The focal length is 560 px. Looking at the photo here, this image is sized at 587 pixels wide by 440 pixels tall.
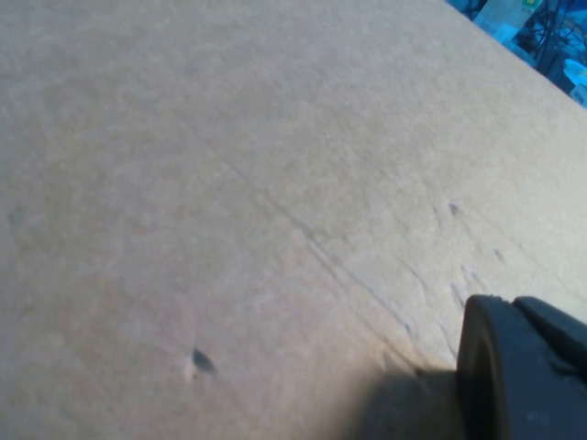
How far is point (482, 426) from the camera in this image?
100 mm

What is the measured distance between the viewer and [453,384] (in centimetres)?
12.2

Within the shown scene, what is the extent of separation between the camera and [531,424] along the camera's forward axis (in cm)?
7.3

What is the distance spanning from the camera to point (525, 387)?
82 mm

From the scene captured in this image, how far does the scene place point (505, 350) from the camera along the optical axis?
0.092 m

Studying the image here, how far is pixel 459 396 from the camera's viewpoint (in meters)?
0.117

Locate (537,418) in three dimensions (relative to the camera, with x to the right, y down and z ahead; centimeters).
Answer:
(3.2, 2.6, 7.4)

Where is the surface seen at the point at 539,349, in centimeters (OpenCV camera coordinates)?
(4.1, 2.1, 9.4)

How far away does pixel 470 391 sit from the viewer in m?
0.109

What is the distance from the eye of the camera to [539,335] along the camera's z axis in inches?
3.92

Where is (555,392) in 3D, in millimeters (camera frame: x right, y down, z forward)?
(37, 24, 81)

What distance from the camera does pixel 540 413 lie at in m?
0.075
